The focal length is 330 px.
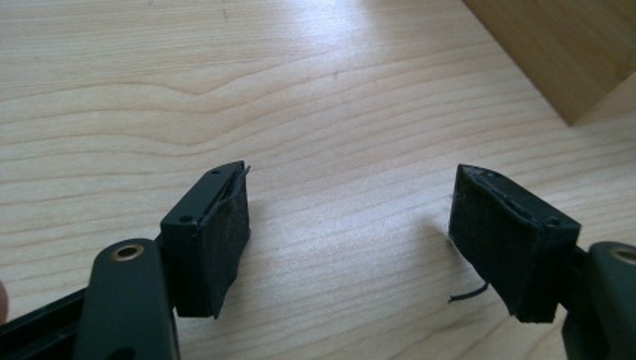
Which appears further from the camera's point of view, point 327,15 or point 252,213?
point 327,15

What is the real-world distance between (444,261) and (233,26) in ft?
0.448

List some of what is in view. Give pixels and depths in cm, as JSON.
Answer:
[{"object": "box", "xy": [570, 51], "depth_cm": 12.3}]

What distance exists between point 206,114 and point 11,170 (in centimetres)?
7.1

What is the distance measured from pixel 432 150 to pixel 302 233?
0.059 m

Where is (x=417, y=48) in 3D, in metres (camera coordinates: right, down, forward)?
(0.046, -0.060, 0.149)

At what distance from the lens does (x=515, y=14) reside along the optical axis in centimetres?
14.0

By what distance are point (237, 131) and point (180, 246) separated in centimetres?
7.0

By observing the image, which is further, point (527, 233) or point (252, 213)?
point (252, 213)

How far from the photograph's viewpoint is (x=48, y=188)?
113 millimetres

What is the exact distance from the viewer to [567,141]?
0.414 feet

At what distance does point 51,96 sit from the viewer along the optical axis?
13.2 cm

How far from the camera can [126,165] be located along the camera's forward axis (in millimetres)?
118

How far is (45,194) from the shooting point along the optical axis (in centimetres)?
11.2

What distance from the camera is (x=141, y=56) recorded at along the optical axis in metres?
0.142

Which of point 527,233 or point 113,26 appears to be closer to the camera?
point 527,233

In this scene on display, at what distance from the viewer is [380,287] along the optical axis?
101 mm

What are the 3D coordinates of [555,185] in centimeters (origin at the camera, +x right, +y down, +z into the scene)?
(8.6, 0.2, 11.7)
